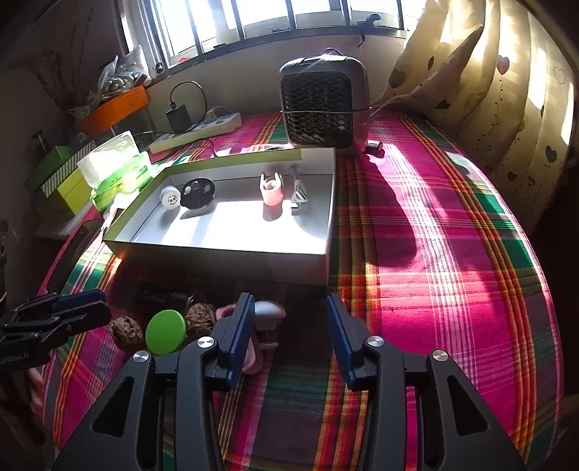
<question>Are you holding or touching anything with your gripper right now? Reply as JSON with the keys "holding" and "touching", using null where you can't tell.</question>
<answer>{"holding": null, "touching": null}</answer>
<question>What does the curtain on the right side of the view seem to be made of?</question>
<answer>The curtain seems to be made of a light, thin fabric.</answer>
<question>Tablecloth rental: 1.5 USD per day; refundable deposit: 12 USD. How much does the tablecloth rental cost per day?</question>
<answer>1.5 USD per day</answer>
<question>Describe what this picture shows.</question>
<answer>A table with a colourful plaid cloth stands by a window, holding an open box with a white inside and a few small items in it, a dark appliance behind it, and a cluster of small objects in front near the black gripper fingers.</answer>
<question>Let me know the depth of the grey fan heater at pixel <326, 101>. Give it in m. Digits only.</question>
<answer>0.219</answer>
